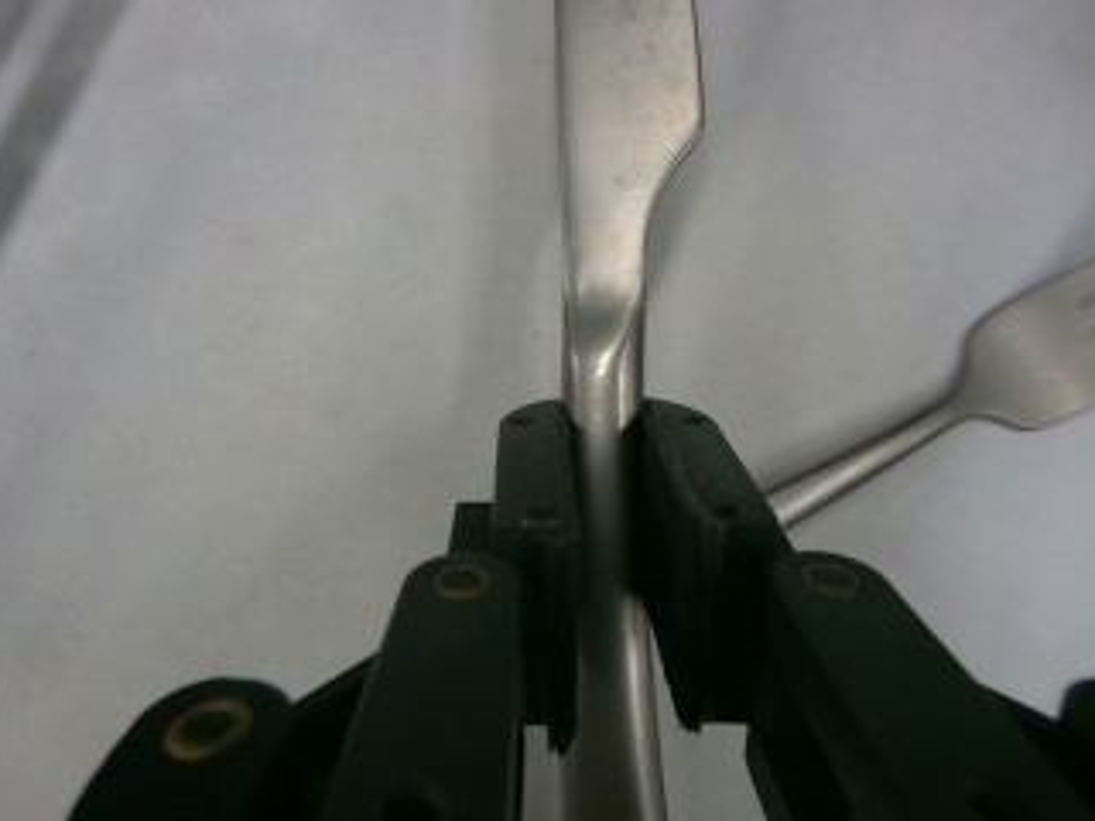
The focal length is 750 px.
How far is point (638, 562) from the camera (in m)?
0.093
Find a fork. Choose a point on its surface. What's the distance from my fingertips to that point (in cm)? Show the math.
Where the fingertips would meet: at (603, 460), depth: about 11.4 cm
Fork: at (1093, 333), depth: about 13.4 cm
Forward = object depth - fingertip depth = 13.4 - 11.4 = 2.0 cm
Right of the fingertips: about 9.1 cm
Down from the fingertips: about -2.2 cm
Total distance = sqrt(forward^2 + right^2 + down^2) = sqrt(2.0^2 + 9.1^2 + (-2.2)^2) = 9.6 cm
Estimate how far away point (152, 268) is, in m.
0.119
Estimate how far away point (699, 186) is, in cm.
13.3
